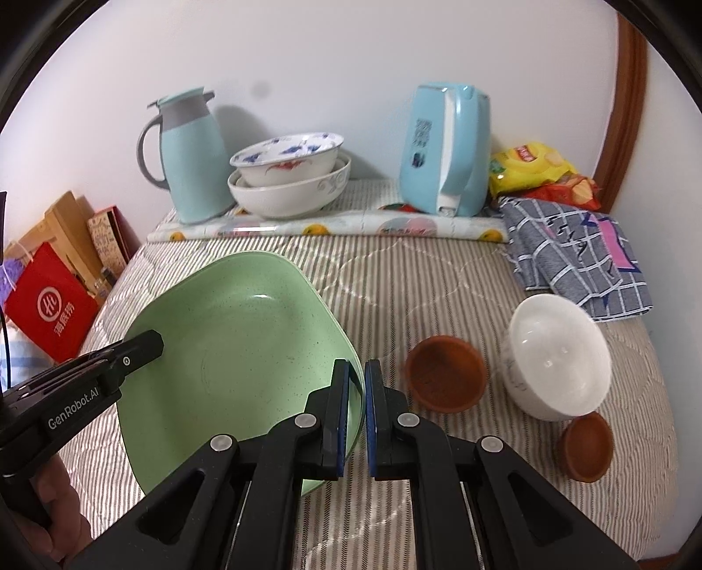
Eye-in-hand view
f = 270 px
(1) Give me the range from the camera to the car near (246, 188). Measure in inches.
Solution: I can't see the car here.
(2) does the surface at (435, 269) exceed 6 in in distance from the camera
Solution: Yes
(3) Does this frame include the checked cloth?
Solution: Yes
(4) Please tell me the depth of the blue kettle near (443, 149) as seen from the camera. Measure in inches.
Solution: 12 in
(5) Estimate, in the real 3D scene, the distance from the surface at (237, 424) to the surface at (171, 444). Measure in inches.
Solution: 2 in
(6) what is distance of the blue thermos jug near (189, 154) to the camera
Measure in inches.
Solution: 13 in
